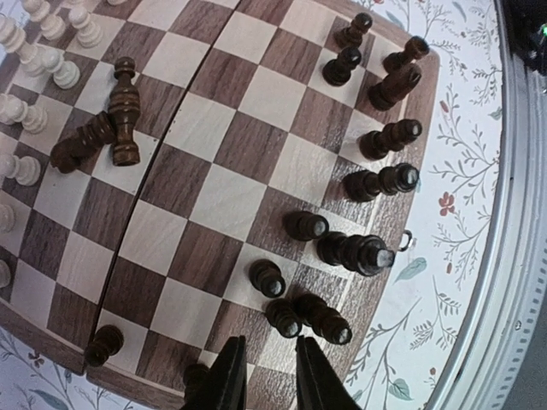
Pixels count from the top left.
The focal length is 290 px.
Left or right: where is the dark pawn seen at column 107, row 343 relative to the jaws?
left
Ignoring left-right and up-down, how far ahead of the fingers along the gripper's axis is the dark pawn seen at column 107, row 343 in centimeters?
~1.0cm
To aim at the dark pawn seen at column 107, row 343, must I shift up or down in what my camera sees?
down
